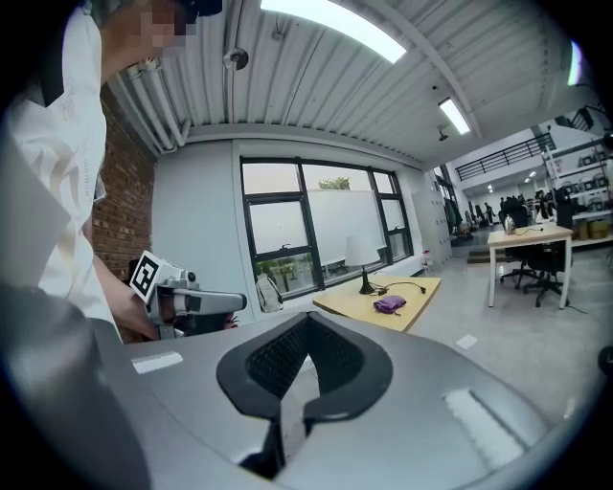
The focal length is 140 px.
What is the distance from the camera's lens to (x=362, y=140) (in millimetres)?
2375

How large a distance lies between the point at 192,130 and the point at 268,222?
1677 millimetres

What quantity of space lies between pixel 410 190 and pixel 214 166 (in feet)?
12.895

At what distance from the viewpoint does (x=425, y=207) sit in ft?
8.710

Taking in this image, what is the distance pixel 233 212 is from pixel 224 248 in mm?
425

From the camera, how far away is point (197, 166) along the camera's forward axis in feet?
4.743

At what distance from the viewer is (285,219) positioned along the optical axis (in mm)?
2111

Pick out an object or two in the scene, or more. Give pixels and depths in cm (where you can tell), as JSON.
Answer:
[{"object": "window", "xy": [315, 231]}, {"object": "table", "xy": [353, 306], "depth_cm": 70.0}]

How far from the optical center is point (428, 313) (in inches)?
53.40

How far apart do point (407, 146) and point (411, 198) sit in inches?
48.11

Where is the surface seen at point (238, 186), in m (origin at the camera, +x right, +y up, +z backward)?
(-0.860, 0.683, -1.624)

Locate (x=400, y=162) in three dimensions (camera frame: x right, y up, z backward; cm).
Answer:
(225.0, 194.0, -293.3)

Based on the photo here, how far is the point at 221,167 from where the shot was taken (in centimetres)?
156.2

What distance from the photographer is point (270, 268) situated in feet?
6.555

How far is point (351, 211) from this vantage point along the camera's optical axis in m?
2.607

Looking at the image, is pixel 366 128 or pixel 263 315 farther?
pixel 366 128

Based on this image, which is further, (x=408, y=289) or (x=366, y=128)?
(x=366, y=128)
